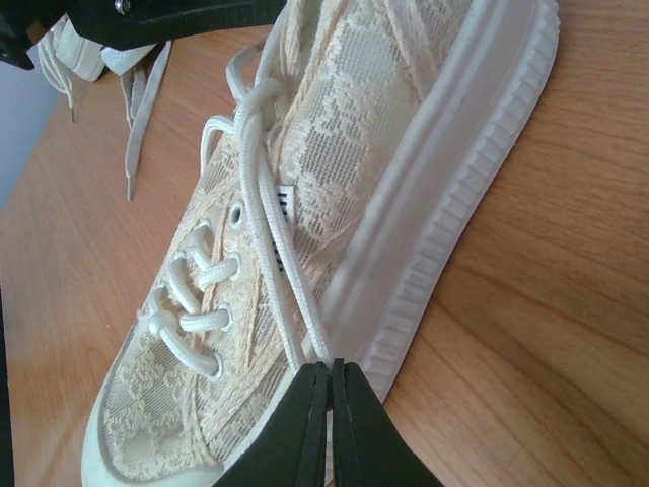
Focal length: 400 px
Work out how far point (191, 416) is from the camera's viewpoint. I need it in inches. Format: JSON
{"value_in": 4.7}
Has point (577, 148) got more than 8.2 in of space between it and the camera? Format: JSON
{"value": false}
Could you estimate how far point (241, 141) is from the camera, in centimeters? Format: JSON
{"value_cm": 10.8}
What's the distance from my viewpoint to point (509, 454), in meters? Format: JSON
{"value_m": 0.110}
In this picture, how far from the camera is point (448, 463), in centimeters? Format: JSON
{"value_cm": 11.9}
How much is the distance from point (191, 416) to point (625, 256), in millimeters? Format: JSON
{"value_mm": 132}
